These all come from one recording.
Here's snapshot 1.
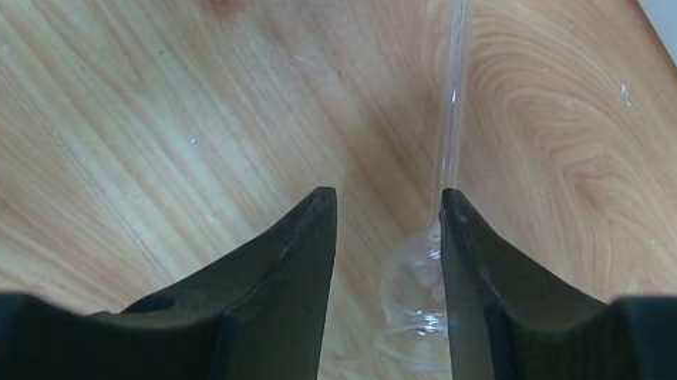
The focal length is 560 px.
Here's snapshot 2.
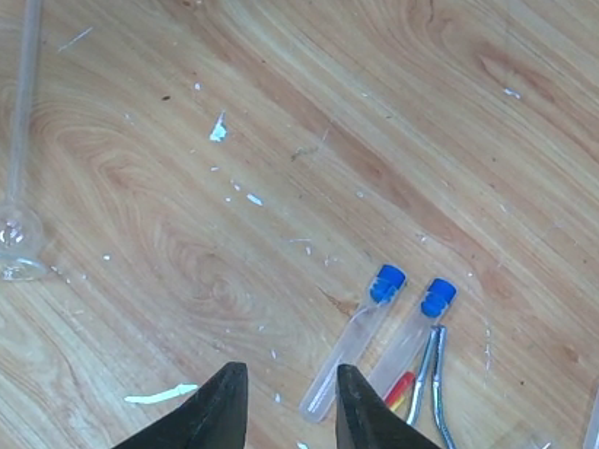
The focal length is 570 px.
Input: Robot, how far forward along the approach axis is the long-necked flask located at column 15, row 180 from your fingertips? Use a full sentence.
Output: To be level with the long-necked flask located at column 15, row 180, the gripper must still advance 142 mm.
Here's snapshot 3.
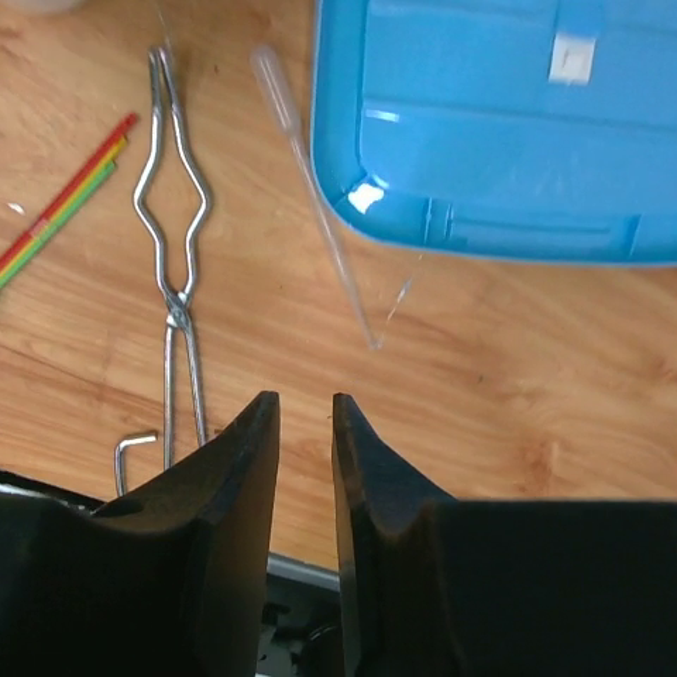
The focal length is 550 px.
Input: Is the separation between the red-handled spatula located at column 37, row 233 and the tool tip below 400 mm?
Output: yes
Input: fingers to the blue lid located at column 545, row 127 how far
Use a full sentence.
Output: The distance separating the blue lid located at column 545, row 127 from the fingertips is 198 mm.
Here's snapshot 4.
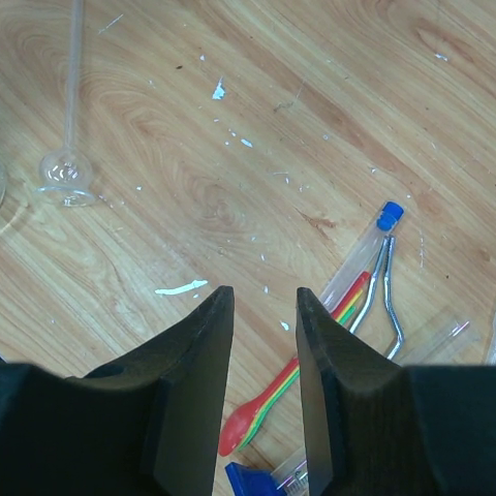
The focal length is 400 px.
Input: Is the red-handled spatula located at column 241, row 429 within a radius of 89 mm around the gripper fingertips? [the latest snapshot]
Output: no
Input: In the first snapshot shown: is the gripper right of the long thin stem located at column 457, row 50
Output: no
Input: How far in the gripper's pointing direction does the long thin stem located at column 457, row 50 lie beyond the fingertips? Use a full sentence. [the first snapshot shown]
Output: Projected onto the approach axis, the distance from the fingertips to the long thin stem located at column 457, row 50 comes to 44 mm.
